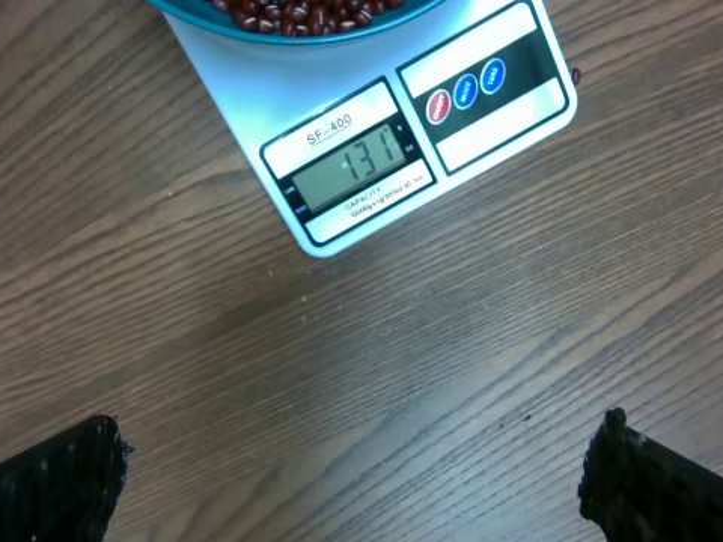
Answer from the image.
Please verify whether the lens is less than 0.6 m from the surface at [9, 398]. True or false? True
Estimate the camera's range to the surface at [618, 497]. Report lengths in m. 0.085 m
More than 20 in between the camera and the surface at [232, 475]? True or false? False
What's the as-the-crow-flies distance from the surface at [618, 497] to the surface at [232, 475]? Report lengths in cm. 24.1 cm
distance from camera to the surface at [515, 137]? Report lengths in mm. 237 mm
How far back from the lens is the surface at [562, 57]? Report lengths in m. 0.229 m
